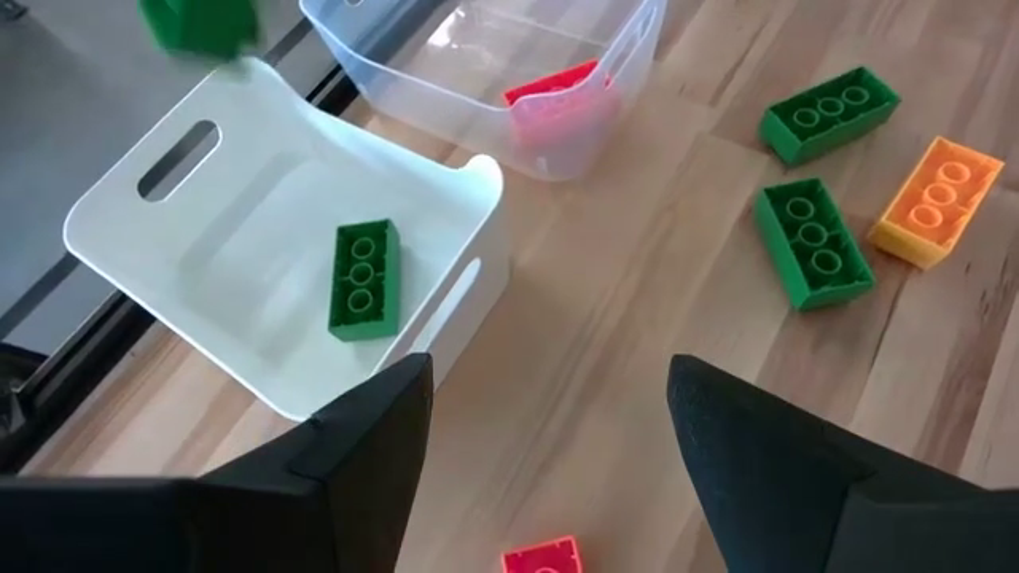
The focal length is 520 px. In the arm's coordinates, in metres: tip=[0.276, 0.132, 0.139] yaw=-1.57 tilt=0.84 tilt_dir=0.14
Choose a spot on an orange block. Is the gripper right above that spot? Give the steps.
Orange block: pixel (917, 229)
Spot straight below the gripper: (586, 479)
Gap right in the picture ≈ 0.170 m
Gap up in the picture ≈ 0.109 m
Picture right, in the arm's axes = (cos(yaw), sin(yaw)) = (cos(-1.57), sin(-1.57)) = (0.001, -1.000)
Picture up, in the arm's axes = (-sin(yaw), cos(yaw)) = (1.000, 0.001)
Move = gap right · picture right + gap up · picture up = 0.170 · (0.001, -1.000) + 0.109 · (1.000, 0.001) = (0.109, -0.170) m
New position = tip + move = (0.276, 0.132) + (0.109, -0.170) = (0.385, -0.038) m
Length of the move = √(0.109² + (-0.170)²) = 0.202 m
Lined up (within 0.02 m)? 0.202 ≥ 0.02, so no
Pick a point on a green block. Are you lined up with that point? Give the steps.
Green block: pixel (833, 112)
Spot straight below the gripper: (586, 479)
Gap right in the picture ≈ 0.155 m
Gap up in the picture ≈ 0.194 m
Picture right, in the arm's axes = (cos(yaw), sin(yaw)) = (cos(-1.57), sin(-1.57)) = (0.001, -1.000)
Picture up, in the arm's axes = (-sin(yaw), cos(yaw)) = (1.000, 0.001)
Move = gap right · picture right + gap up · picture up = 0.155 · (0.001, -1.000) + 0.194 · (1.000, 0.001) = (0.194, -0.155) m
New position = tip + move = (0.276, 0.132) + (0.194, -0.155) = (0.470, -0.023) m
Length of the move = √(0.194² + (-0.155)²) = 0.248 m
Lined up (within 0.02 m)? 0.248 ≥ 0.02, so no
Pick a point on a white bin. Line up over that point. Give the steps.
White bin: pixel (217, 253)
Spot straight below the gripper: (586, 479)
Gap right in the picture ≈ -0.226 m
Gap up in the picture ≈ 0.140 m
Picture right, in the arm's axes = (cos(yaw), sin(yaw)) = (cos(-1.57), sin(-1.57)) = (0.001, -1.000)
Picture up, in the arm's axes = (-sin(yaw), cos(yaw)) = (1.000, 0.001)
Move = gap right · picture right + gap up · picture up = -0.226 · (0.001, -1.000) + 0.140 · (1.000, 0.001) = (0.140, 0.226) m
New position = tip + move = (0.276, 0.132) + (0.140, 0.226) = (0.416, 0.358) m
Length of the move = √(0.140² + 0.226²) = 0.266 m
Lined up before moving (within 0.02 m)? 0.266 ≥ 0.02, so no
